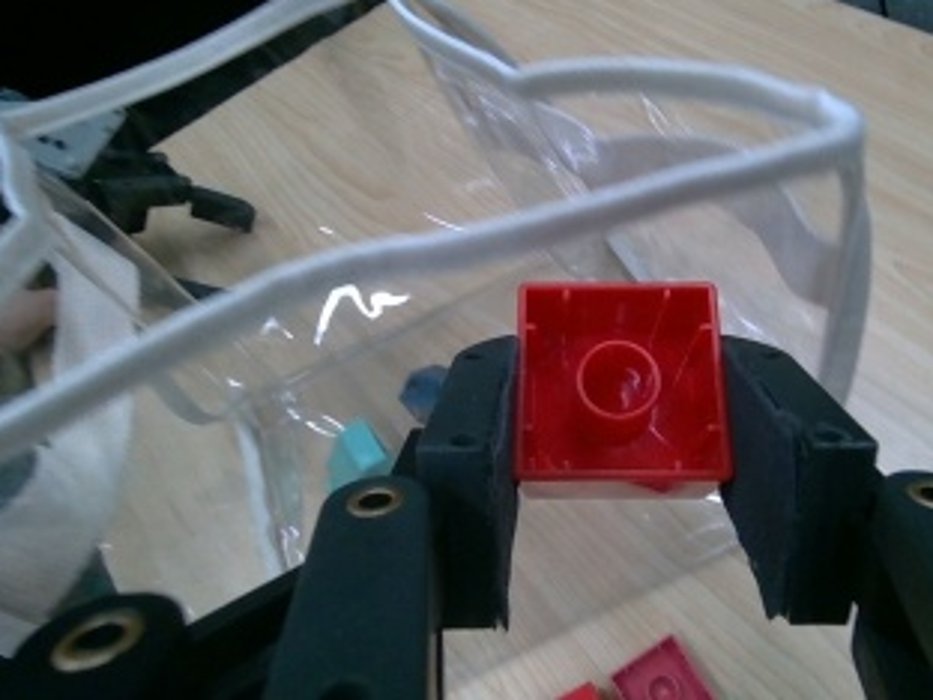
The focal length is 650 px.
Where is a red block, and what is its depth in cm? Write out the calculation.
Pixel: (620, 381)
Edges: (623, 282), (623, 483)
Size in pixels = 483 - 282 = 201 px
Real size ≈ 3.2 cm
Depth = focal length × real size / size in pixels = 650 × 3.2 / 201 = 10.3 cm
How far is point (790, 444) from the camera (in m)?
0.075
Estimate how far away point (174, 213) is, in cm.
48.2
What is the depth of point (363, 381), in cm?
37.0
